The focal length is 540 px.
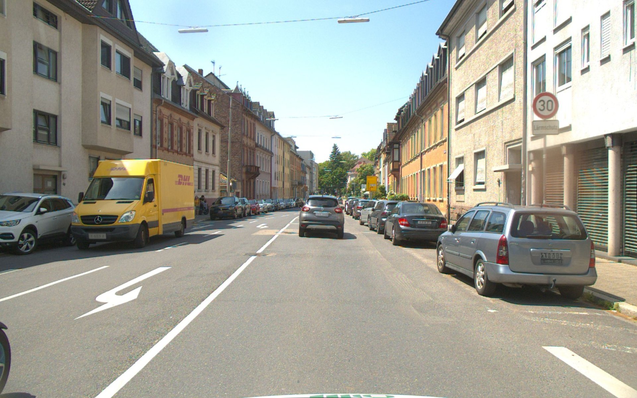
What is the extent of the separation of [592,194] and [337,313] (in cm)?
1049

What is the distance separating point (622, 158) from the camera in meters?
12.4

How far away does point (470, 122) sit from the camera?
2492 cm

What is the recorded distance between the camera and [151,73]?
3519 centimetres

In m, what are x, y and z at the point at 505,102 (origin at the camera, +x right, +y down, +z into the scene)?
(6.75, -3.29, 19.84)

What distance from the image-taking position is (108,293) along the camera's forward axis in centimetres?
854

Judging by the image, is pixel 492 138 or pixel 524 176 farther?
pixel 492 138

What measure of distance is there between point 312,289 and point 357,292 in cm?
75

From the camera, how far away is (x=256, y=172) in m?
68.1

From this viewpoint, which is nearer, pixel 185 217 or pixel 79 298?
pixel 79 298

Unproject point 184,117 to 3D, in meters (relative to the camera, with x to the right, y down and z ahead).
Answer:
(-10.94, -5.88, 42.07)

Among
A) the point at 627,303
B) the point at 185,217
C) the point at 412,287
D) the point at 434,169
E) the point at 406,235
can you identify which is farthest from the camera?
the point at 434,169

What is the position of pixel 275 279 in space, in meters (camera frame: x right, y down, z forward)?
(-0.89, 1.47, 9.91)

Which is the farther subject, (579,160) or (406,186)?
(406,186)

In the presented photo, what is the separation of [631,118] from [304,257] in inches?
312

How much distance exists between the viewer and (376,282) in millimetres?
9795

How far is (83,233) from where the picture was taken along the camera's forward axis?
50.6 feet

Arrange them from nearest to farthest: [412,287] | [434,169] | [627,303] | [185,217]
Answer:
[627,303], [412,287], [185,217], [434,169]

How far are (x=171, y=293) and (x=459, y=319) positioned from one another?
4.43 metres

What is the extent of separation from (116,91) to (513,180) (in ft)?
68.2

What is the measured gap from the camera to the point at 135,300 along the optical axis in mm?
7961

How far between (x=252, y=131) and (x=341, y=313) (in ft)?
215

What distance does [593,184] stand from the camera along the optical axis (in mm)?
14309
